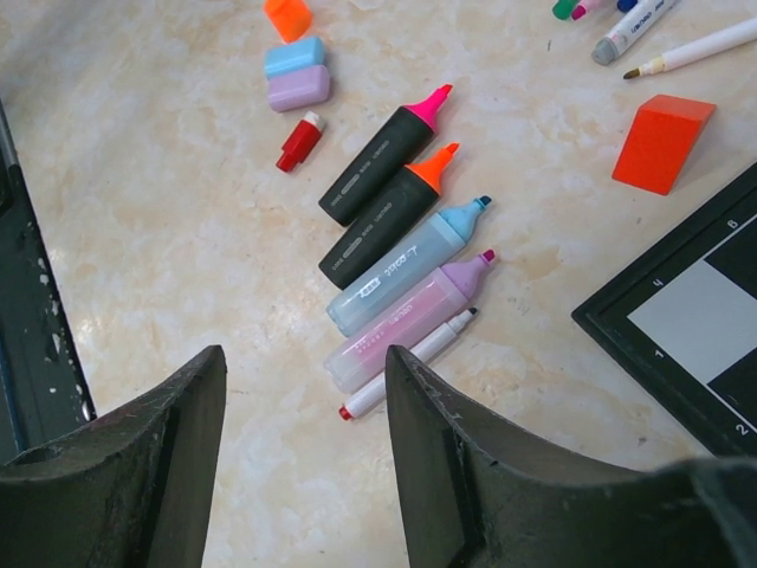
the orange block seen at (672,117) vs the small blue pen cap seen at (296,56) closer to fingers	orange block
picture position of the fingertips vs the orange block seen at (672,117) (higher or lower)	lower
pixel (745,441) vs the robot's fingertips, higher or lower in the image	lower
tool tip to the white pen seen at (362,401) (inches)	4.6
